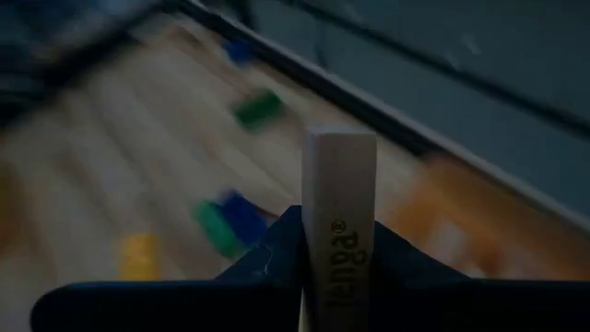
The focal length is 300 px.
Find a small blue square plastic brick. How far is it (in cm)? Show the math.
Position in the image: (246, 222)
Edges: (230, 226), (256, 209)
Apparent span = sqrt((256 - 230)^2 + (226 - 209)^2) = 31 px
Actual span: about 3.1 cm
Distance from the camera = focal length * actual span / apparent span = 300 * 3.1 / 31 = 30.0 cm
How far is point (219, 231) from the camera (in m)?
0.30
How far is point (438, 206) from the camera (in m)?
0.29
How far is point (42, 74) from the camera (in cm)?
52.0
